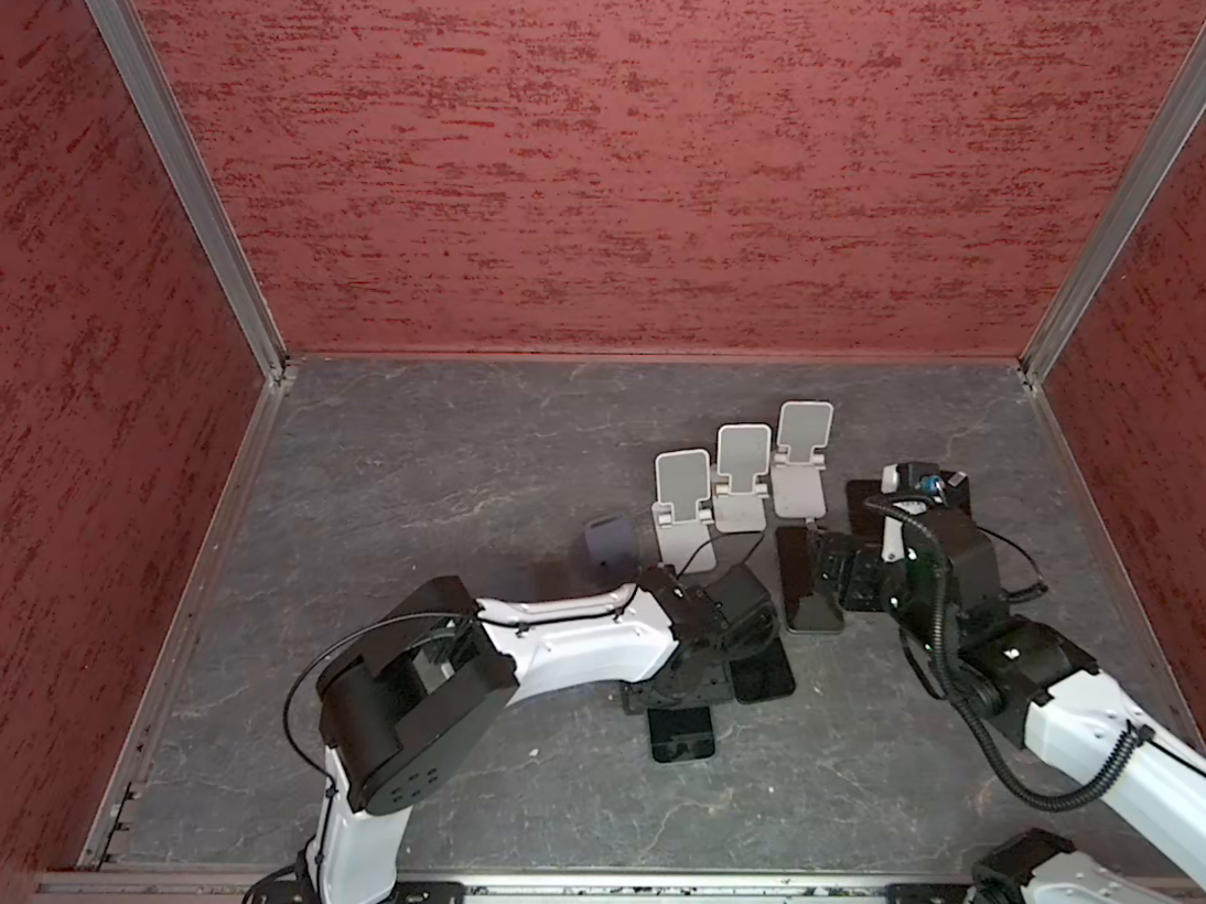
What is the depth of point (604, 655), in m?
0.579
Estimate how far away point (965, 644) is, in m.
0.613
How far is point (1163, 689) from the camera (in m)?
0.960
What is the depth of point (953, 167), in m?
1.009
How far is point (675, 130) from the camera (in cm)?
96.1
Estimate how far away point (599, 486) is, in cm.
109.1
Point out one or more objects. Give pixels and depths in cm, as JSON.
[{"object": "black phone on left stand", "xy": [792, 583], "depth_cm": 98.0}, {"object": "black phone tilted back", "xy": [754, 684], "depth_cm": 89.1}, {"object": "grey round-base phone stand", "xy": [609, 542], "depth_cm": 95.5}]
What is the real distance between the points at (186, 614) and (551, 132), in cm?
75.9
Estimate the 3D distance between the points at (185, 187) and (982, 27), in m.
0.964
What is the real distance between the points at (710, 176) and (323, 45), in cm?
47.4
